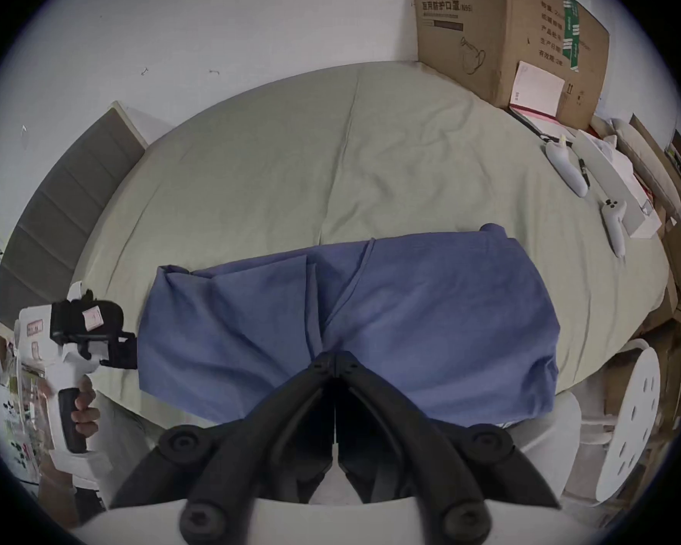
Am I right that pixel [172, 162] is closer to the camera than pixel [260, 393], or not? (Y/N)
N
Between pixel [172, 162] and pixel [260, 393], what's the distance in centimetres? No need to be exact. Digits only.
66
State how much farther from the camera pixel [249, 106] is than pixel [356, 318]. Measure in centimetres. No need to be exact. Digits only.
36
